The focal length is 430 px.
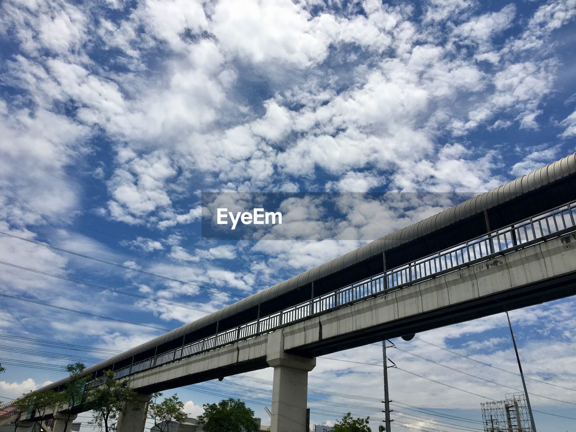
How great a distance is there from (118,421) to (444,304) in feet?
120

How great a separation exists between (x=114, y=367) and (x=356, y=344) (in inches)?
1580

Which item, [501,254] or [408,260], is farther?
[408,260]

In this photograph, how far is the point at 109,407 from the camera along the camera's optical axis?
129 ft

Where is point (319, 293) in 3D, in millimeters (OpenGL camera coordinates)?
(1871, -4618, -25797)

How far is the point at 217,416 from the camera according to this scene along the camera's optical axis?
52.3 m

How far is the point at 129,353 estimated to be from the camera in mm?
45875

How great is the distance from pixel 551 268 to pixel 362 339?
34.1 feet

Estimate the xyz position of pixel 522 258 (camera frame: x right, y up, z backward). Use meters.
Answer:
(7.91, -1.42, -14.56)

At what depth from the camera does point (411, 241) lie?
19.5m

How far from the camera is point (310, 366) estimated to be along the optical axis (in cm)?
2466

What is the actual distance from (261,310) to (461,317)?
14.7m

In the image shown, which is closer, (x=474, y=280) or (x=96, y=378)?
(x=474, y=280)

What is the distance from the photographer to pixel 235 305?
98.9 ft

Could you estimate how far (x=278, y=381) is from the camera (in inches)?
907

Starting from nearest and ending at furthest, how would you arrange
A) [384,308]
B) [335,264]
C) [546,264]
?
[546,264]
[384,308]
[335,264]

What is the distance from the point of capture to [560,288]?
14969mm

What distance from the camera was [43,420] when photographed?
70.4m

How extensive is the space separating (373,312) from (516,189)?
7.87 metres

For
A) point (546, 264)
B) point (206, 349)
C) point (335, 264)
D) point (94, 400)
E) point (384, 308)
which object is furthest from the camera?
point (94, 400)

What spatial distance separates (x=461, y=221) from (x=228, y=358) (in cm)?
1737

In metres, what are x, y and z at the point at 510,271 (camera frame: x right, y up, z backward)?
(7.63, -1.89, -14.80)

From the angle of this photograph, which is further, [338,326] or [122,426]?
[122,426]
